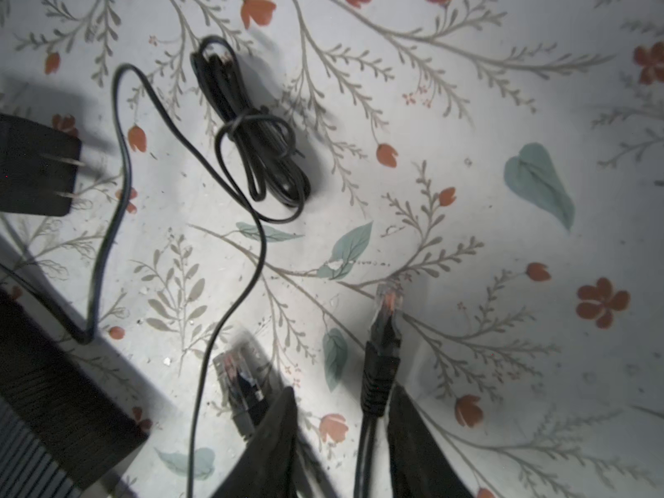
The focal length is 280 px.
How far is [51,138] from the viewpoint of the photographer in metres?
0.120

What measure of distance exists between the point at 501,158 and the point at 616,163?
0.128 ft

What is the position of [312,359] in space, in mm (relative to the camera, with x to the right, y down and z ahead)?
(-8, 42, 116)

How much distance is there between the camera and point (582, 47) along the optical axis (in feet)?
0.317

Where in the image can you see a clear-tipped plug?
(383, 328)

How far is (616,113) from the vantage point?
0.095 meters

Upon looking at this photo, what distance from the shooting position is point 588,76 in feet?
0.316

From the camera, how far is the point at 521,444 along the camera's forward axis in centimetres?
10.3

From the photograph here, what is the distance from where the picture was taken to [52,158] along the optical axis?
121 mm

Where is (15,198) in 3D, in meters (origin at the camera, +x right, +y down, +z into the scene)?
(-0.122, -0.018, 0.112)

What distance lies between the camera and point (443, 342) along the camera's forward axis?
10.7 cm

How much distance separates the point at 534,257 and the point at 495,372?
43 mm

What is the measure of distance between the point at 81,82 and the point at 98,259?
77 mm

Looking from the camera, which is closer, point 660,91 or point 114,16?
point 660,91

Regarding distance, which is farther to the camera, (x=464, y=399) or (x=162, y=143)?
(x=162, y=143)

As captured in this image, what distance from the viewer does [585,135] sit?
0.318 ft

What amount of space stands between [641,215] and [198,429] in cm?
19.0
